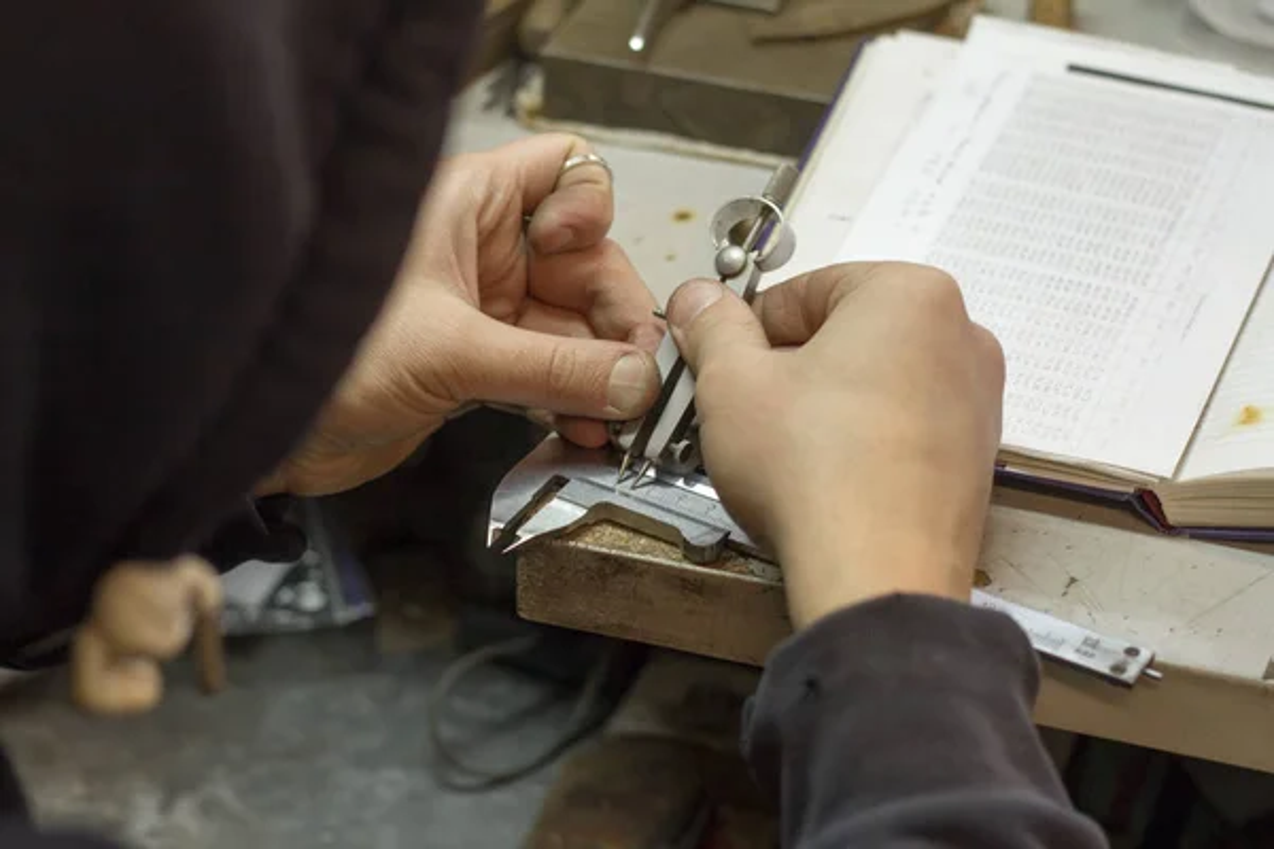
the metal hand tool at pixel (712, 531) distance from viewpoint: 70.9 cm.
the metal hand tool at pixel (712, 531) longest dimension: 22.0 cm.
